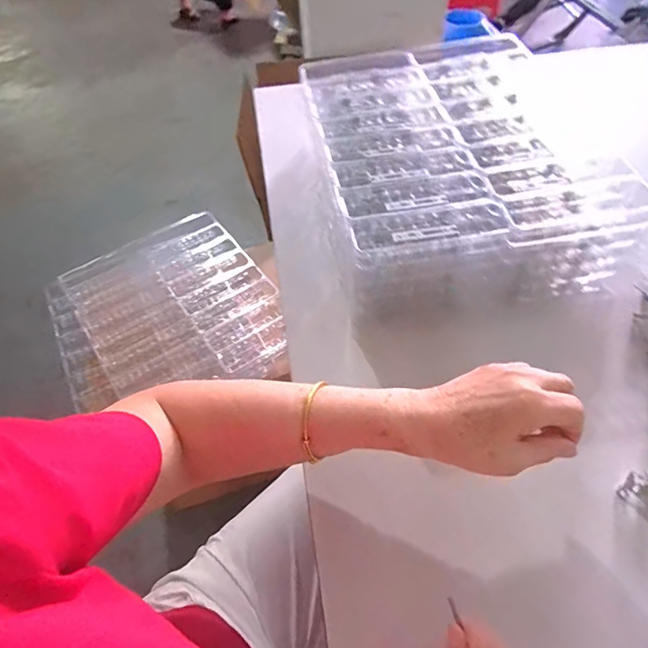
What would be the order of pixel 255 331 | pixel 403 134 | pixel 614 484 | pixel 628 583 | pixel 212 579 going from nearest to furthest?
pixel 628 583, pixel 614 484, pixel 212 579, pixel 403 134, pixel 255 331

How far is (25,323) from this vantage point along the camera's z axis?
1.711 meters

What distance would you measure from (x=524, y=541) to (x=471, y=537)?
0.047 meters

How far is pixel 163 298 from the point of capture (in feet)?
3.032

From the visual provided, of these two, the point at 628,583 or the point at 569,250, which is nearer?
the point at 628,583

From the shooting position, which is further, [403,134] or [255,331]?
[255,331]

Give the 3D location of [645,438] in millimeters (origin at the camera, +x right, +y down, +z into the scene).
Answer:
(328, 117, 460)

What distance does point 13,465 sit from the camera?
0.239 metres

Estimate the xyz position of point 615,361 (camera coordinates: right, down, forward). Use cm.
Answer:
(33.6, 4.3, 52.3)

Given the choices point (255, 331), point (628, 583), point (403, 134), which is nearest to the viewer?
point (628, 583)

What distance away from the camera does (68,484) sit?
0.258 metres

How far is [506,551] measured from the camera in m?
0.409

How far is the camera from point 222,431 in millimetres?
378

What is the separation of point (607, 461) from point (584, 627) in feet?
0.511

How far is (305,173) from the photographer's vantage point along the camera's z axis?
0.746 m

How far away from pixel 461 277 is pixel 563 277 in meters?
0.139

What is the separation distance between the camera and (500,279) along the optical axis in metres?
0.537

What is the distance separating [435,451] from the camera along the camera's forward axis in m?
0.339

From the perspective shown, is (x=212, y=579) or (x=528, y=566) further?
(x=212, y=579)

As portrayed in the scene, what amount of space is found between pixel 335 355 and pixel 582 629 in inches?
13.43

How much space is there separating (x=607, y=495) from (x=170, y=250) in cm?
92.0

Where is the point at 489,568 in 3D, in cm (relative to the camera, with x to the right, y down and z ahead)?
(15.0, 22.2, 40.7)

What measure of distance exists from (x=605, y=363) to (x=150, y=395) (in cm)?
48.7
